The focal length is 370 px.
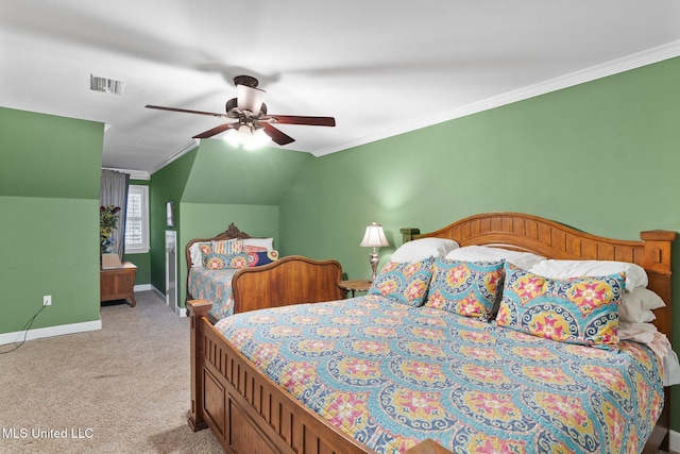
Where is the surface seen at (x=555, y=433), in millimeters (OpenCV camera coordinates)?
(650, 623, 1104)

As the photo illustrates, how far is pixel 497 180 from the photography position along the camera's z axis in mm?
2998

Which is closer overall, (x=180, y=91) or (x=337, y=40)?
(x=337, y=40)

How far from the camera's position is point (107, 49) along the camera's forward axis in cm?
212

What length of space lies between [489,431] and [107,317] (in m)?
5.23

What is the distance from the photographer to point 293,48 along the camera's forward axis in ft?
6.95

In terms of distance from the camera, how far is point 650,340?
187 centimetres

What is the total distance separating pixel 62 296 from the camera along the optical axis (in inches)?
166

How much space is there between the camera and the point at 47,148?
3.69 metres

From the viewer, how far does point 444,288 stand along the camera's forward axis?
8.29 feet

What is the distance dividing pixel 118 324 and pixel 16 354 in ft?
3.50

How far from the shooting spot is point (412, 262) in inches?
121

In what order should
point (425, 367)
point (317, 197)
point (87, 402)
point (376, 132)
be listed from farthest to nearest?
point (317, 197)
point (376, 132)
point (87, 402)
point (425, 367)

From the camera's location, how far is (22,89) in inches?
109

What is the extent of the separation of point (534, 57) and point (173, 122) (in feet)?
10.3

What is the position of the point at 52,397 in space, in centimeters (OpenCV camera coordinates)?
(-215, 127, 273)

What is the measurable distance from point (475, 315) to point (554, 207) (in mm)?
1051

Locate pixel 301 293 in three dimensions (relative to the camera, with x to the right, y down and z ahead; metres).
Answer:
(-0.43, 0.73, 4.01)

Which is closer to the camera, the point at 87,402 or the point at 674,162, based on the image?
the point at 674,162

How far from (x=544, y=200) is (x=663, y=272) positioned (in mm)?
836

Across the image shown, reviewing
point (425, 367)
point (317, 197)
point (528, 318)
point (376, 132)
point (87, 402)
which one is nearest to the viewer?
point (425, 367)

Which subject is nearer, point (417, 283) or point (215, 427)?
point (215, 427)

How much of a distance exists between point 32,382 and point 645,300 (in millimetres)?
4402
